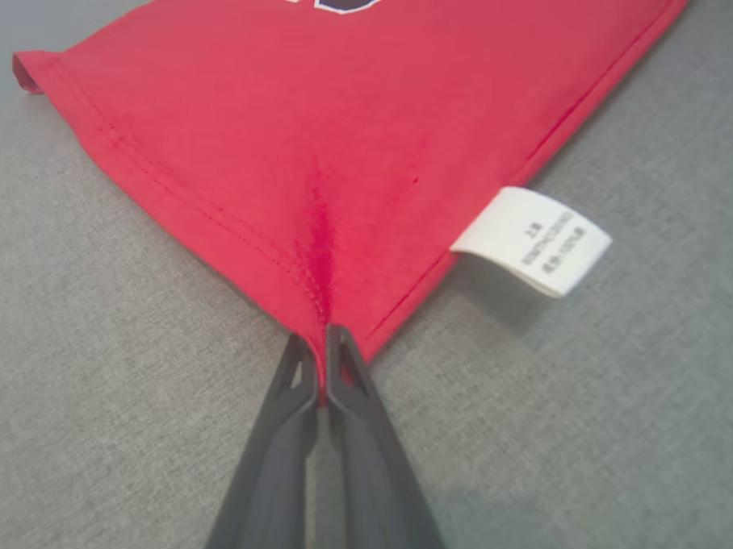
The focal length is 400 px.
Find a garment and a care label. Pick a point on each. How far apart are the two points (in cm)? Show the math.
Garment: pixel (297, 122), depth: about 15.8 cm
Care label: pixel (532, 240), depth: about 9.8 cm
Offset in the image plane: about 8.2 cm
Depth offset = 15.8 - 9.8 = 6.0 cm
Straight-line distance = sqrt(offset in the image plane^2 + depth offset^2) = sqrt(8.2^2 + 6.0^2) = 10.2 cm
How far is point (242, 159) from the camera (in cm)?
15.4
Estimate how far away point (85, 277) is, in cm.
15.1
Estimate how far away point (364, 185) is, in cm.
13.6
